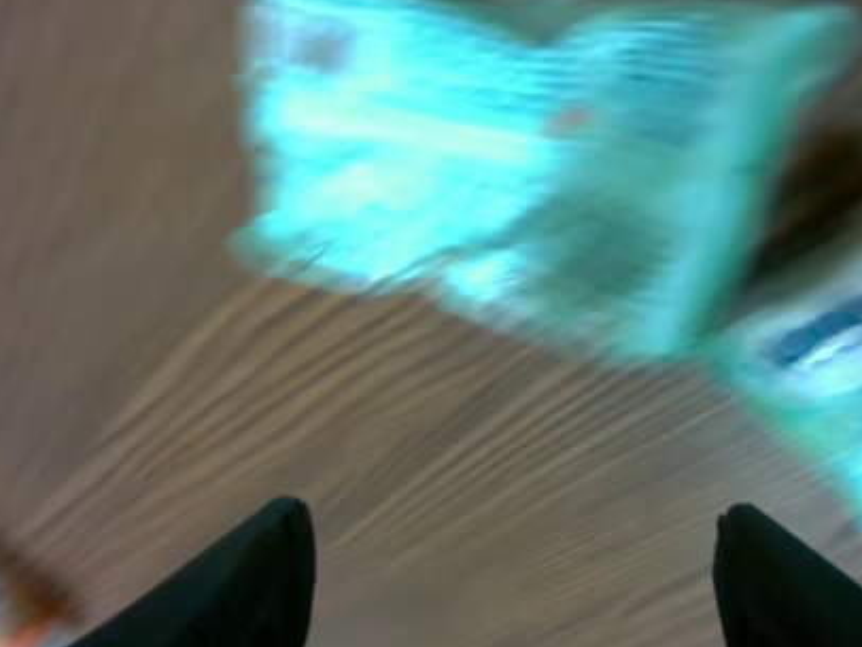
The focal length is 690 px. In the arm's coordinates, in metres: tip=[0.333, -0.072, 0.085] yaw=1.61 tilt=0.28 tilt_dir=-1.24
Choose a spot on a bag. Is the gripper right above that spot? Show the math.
Bag: at (519, 147)
Where the gripper would land: (598, 311)
Offset right in the picture ~ -0.020 m
Offset up in the picture ~ 0.031 m
Picture right, in the arm's axes = (cos(yaw), sin(yaw)) = (cos(1.61), sin(1.61)) = (-0.039, 0.999)
Picture up, in the arm's axes = (-sin(yaw), cos(yaw)) = (-0.999, -0.039)
Move = offset right * picture right + offset up * picture up = -0.020 * (-0.039, 0.999) + 0.031 * (-0.999, -0.039) = (-0.030, -0.021) m
Target = tip + move = (0.333, -0.072) + (-0.030, -0.021) = (0.303, -0.093) m
Length of the move = sqrt((-0.030)**2 + (-0.021)**2) = 0.037 m
Lined up (within 0.02 m)? 0.037 >= 0.02, so no
